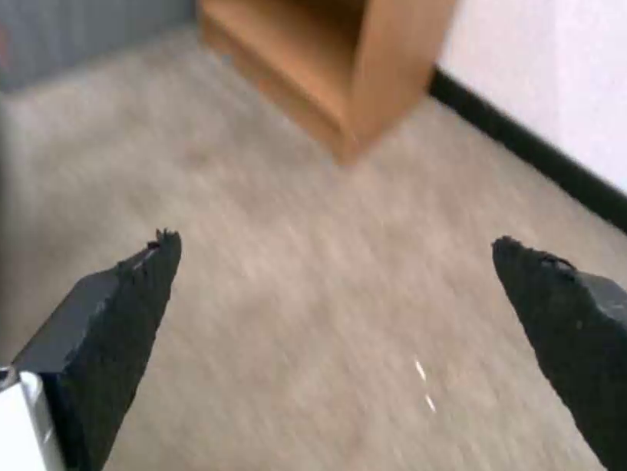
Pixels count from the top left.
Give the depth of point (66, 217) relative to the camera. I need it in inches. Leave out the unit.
20.1
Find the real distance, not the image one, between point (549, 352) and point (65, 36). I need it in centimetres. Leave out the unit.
78.1
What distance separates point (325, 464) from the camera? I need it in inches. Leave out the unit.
15.7
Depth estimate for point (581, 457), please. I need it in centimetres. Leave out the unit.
44.9
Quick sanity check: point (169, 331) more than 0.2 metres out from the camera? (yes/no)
Yes.
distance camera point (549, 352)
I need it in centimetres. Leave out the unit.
9.7
